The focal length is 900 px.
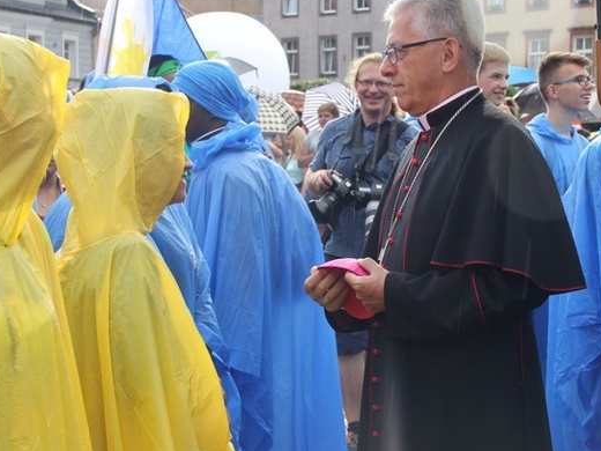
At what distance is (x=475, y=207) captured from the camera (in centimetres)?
248

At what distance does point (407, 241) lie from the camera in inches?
103

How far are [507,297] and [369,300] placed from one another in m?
0.38

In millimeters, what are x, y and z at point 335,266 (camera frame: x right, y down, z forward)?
(100, 117, 2556)

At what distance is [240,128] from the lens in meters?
4.17

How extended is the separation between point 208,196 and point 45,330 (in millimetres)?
2071

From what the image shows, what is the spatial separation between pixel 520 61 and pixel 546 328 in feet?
7.34

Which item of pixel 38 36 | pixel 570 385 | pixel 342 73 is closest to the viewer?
pixel 570 385

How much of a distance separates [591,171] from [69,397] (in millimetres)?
2664

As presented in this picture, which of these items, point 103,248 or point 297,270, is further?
point 297,270

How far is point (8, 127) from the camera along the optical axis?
6.70ft

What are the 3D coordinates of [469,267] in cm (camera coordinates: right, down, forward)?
(46, 12, 245)

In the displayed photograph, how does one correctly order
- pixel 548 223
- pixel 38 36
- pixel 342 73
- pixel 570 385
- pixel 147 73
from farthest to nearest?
pixel 342 73
pixel 38 36
pixel 147 73
pixel 570 385
pixel 548 223

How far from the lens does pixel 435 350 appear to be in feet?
8.36

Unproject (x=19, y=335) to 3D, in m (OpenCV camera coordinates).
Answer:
(-0.63, 0.25, 2.01)

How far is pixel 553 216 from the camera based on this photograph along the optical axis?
8.00 feet

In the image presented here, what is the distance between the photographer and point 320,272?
257cm

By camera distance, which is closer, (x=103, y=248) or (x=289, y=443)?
(x=103, y=248)

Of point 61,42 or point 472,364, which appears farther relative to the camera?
point 61,42

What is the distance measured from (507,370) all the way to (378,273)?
46 cm

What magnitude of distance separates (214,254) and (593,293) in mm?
1671

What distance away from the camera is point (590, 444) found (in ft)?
13.1

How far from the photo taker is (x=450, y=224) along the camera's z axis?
249 centimetres
